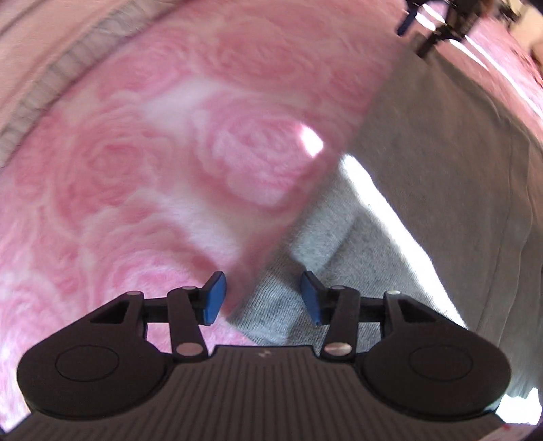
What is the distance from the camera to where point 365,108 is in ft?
0.671

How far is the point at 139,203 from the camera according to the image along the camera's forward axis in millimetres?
174

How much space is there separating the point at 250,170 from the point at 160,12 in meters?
0.314

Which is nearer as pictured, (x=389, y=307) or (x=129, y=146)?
(x=389, y=307)

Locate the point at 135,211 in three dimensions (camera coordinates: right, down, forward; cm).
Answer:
(-9.5, -0.4, 17.2)

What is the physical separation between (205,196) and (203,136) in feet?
0.174

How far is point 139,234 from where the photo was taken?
0.166 metres

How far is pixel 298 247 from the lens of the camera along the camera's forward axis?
16.0cm

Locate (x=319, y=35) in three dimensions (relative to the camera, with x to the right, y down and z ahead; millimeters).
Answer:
(67, -219, 247)

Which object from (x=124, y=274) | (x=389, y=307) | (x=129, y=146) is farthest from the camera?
(x=129, y=146)

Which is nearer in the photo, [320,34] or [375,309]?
[375,309]

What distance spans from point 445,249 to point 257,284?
0.467 feet

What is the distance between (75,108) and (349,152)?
28.8 centimetres

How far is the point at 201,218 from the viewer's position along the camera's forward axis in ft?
0.558

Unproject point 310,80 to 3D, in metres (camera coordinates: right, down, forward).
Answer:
(0.044, -0.129, 0.216)

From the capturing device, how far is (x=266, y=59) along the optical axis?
0.226 m

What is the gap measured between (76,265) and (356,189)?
8.65 inches

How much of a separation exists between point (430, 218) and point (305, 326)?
4.76 inches

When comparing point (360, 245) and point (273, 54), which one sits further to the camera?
point (273, 54)

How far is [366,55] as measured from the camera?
9.29 inches

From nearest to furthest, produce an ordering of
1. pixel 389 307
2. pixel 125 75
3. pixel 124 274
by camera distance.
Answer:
pixel 389 307, pixel 124 274, pixel 125 75

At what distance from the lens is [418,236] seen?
15.9cm

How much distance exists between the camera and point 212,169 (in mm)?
182
